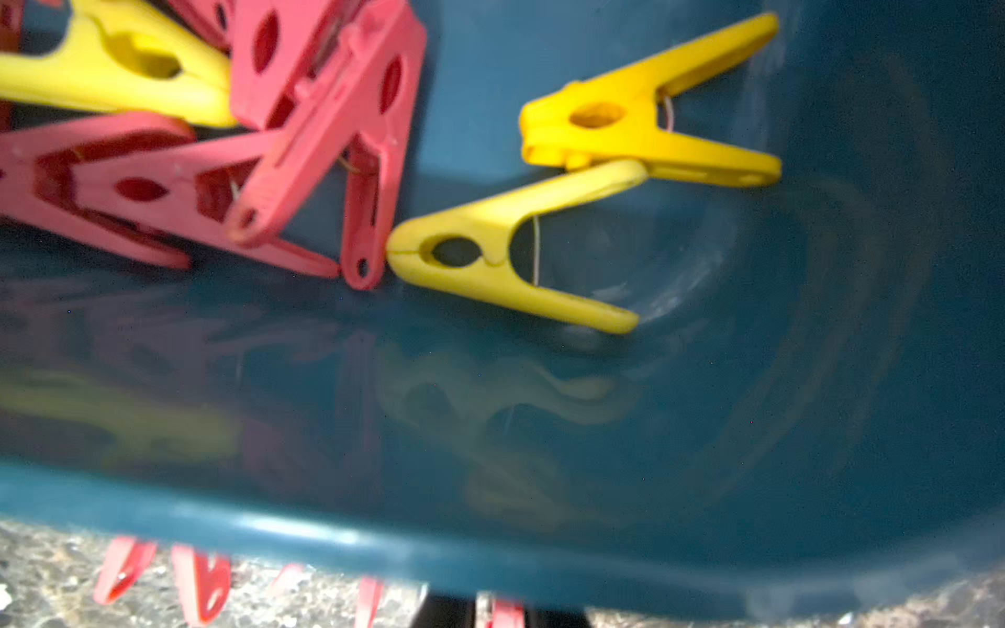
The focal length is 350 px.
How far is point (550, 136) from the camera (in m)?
0.076
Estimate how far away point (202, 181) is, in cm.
7.9
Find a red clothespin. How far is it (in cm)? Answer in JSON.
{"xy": [169, 190], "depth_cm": 7.8}
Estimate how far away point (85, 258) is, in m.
0.079
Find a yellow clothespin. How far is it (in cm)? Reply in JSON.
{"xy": [588, 125], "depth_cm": 7.8}
